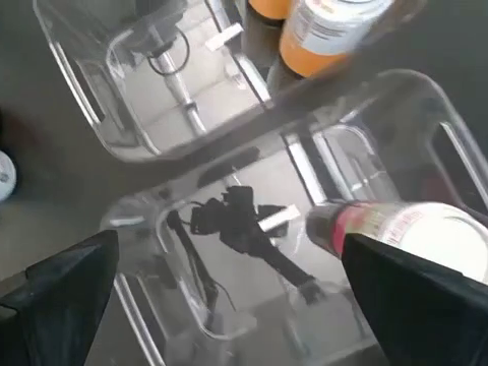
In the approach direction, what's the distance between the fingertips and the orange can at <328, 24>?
The approach depth from the fingertips to the orange can at <328, 24> is about 14.4 cm.

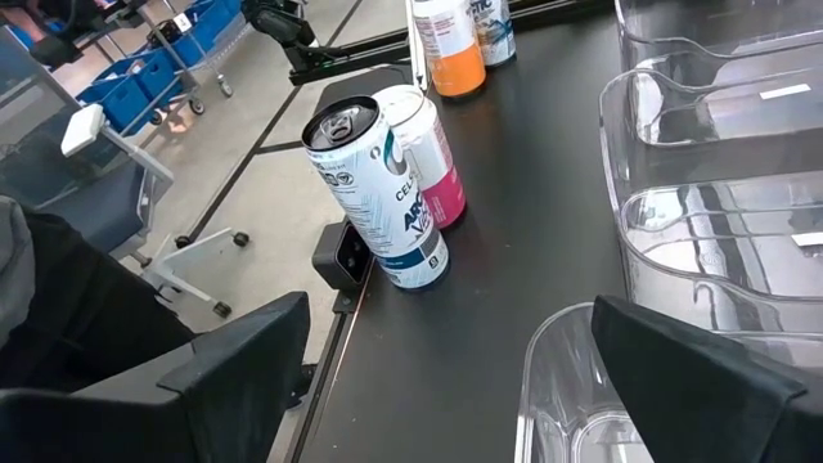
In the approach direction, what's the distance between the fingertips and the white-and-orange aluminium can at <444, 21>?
The approach depth from the fingertips to the white-and-orange aluminium can at <444, 21> is about 41.7 cm.

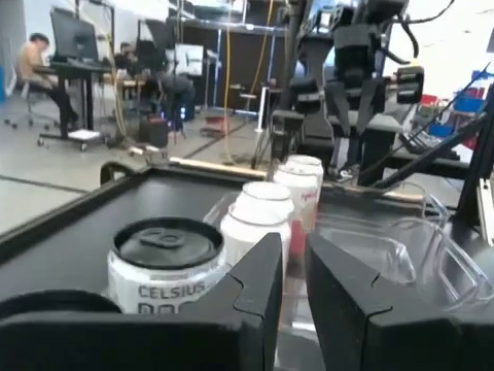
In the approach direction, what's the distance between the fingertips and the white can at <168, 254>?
The approach depth from the fingertips to the white can at <168, 254> is about 4.3 cm.

